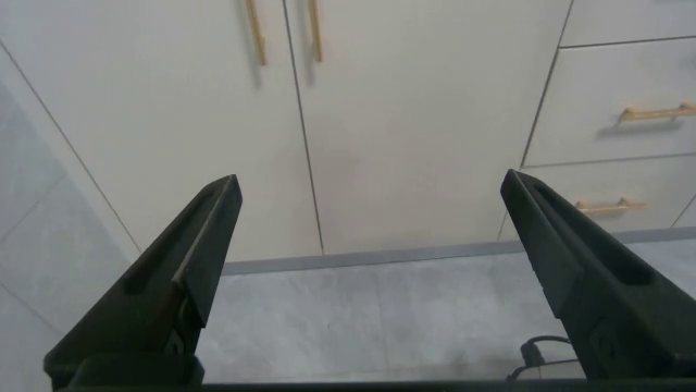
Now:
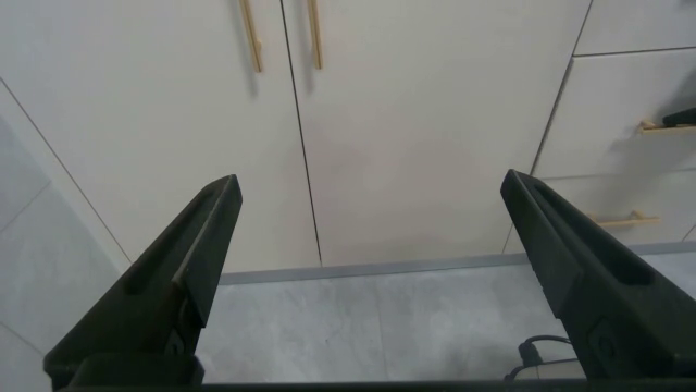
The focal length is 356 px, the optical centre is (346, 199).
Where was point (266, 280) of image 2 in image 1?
[270, 270]
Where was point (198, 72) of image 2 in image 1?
[206, 66]
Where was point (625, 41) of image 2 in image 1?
[607, 33]
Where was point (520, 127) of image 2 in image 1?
[510, 117]
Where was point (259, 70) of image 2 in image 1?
[263, 63]
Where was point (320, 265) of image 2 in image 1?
[322, 253]
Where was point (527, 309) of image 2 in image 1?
[523, 295]
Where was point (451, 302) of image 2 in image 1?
[449, 289]
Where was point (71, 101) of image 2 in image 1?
[87, 95]
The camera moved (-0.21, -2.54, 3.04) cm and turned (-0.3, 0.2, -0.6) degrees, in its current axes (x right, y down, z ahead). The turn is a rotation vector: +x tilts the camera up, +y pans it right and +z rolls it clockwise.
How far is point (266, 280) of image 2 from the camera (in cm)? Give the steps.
Same point in image 1: (270, 270)
Lens distortion: small
Corrected for the turn = (270, 270) rotated by (0.3, -0.2, 0.6) degrees = (268, 267)
Disparity in y = 267 - 280 = -13 px
Pixels from centre = 267 - 199 = 68 px
Depth = (focal length * move down - pixels from centre * move ahead) / disparity = (356 * (-2.54) - 68 * 3.04) / (-13) = (-904.24 - 206.72) / (-13) = -1110.96 / (-13) = 85.5 cm
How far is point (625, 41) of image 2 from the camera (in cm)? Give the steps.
Same point in image 1: (607, 33)
Lens distortion: small
Corrected for the turn = (607, 33) rotated by (0.3, -0.2, 0.6) degrees = (607, 34)
Disparity in x = 607 - 625 = -18 px
Pixels from centre = 607 - 346 = 261 px
Depth = (focal length * move right - pixels from centre * move ahead) / disparity = (356 * (-0.21) - 261 * 3.04) / (-18) = (-74.76 - 793.44) / (-18) = -868.2 / (-18) = 48.2 cm
